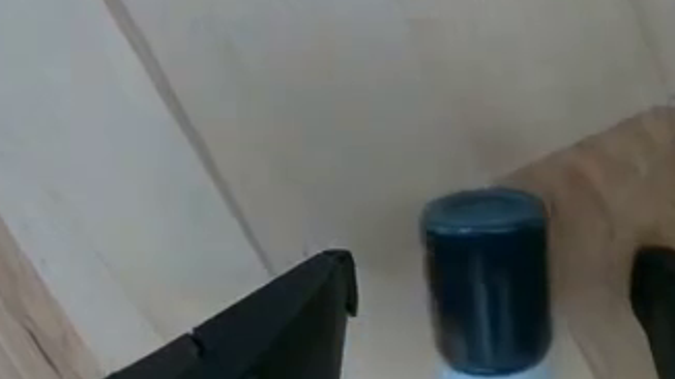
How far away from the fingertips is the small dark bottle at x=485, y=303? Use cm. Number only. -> 2.1
